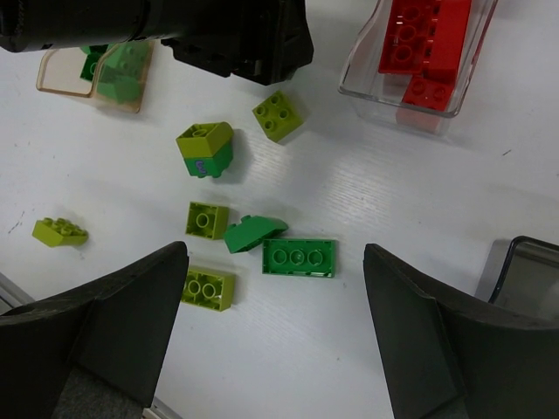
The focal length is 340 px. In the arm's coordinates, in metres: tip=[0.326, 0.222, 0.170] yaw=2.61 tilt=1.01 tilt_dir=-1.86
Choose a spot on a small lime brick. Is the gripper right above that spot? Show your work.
Small lime brick: pixel (53, 233)
Where the gripper would land: (347, 245)
Offset right in the picture ~ -0.313 m
Offset up in the picture ~ 0.011 m
Picture right, in the arm's axes = (cos(yaw), sin(yaw)) = (cos(2.61), sin(2.61)) = (-0.862, 0.507)
Picture up, in the arm's axes = (-sin(yaw), cos(yaw)) = (-0.507, -0.862)
Move = offset right * picture right + offset up * picture up = -0.313 * (-0.862, 0.507) + 0.011 * (-0.507, -0.862) = (0.264, -0.168) m
Target = tip + move = (0.326, 0.222) + (0.264, -0.168) = (0.590, 0.054) m
Distance to move = sqrt(0.264**2 + (-0.168)**2) = 0.313 m
Lined up (within 0.02 m)? 0.313 >= 0.02, so no
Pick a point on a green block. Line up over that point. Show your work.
Green block: pixel (278, 118)
Where the gripper would land: (347, 245)
Offset right in the picture ~ -0.053 m
Offset up in the picture ~ 0.110 m
Picture right, in the arm's axes = (cos(yaw), sin(yaw)) = (cos(2.61), sin(2.61)) = (-0.862, 0.507)
Picture up, in the arm's axes = (-sin(yaw), cos(yaw)) = (-0.507, -0.862)
Move = offset right * picture right + offset up * picture up = -0.053 * (-0.862, 0.507) + 0.110 * (-0.507, -0.862) = (-0.010, -0.122) m
Target = tip + move = (0.326, 0.222) + (-0.010, -0.122) = (0.316, 0.100) m
Distance to move = sqrt((-0.010)**2 + (-0.122)**2) = 0.122 m
Already lined up (within 0.02 m)? 0.122 >= 0.02, so no
